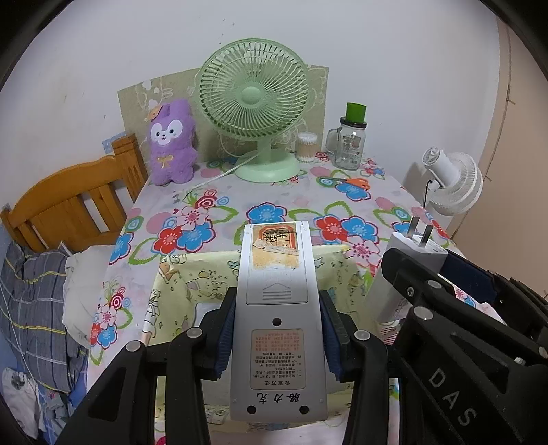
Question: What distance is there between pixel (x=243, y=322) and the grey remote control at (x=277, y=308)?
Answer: 0.019 m

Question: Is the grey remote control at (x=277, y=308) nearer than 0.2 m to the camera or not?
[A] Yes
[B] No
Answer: A

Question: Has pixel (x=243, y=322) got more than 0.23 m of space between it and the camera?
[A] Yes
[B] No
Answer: B

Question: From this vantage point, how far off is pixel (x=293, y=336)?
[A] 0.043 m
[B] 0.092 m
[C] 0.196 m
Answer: B

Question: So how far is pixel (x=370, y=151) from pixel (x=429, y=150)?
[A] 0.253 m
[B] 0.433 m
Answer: A

